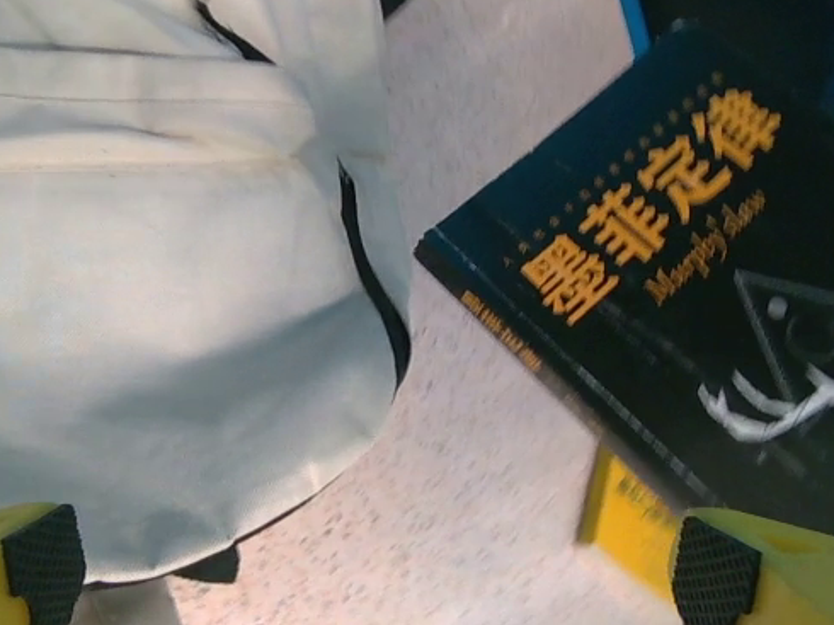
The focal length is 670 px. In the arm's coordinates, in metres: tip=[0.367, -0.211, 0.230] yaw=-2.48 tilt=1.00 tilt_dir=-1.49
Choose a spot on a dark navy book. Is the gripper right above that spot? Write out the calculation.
Dark navy book: pixel (693, 254)
Going straight down, the gripper lands at: (5, 517)
Offset right in the image ≈ 0.162 m
Offset up in the image ≈ 0.091 m
Image right, in the arm's axes = (cos(yaw), sin(yaw)) = (cos(-2.48), sin(-2.48)) = (-0.789, -0.614)
Image up, in the arm's axes = (-sin(yaw), cos(yaw)) = (0.614, -0.789)
Move = offset right × image right + offset up × image up = 0.162 × (-0.789, -0.614) + 0.091 × (0.614, -0.789) = (-0.072, -0.171) m
Goal = tip + move = (0.367, -0.211) + (-0.072, -0.171) = (0.295, -0.382) m
Distance to move = √((-0.072)² + (-0.171)²) = 0.186 m
Lined up (within 0.02 m)? 0.186 ≥ 0.02, so no
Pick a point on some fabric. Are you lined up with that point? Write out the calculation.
Fabric: pixel (96, 302)
Going straight down, the gripper lands at: (5, 517)
Offset right in the image ≈ 0.013 m
Offset up in the image ≈ 0.081 m
Image right, in the arm's axes = (cos(yaw), sin(yaw)) = (cos(-2.48), sin(-2.48)) = (-0.789, -0.614)
Image up, in the arm's axes = (-sin(yaw), cos(yaw)) = (0.614, -0.789)
Move = offset right × image right + offset up × image up = 0.013 × (-0.789, -0.614) + 0.081 × (0.614, -0.789) = (0.039, -0.072) m
Goal = tip + move = (0.367, -0.211) + (0.039, -0.072) = (0.406, -0.283) m
Distance to move = √(0.039² + (-0.072)²) = 0.082 m
Lined up (within 0.02 m)? 0.082 ≥ 0.02, so no
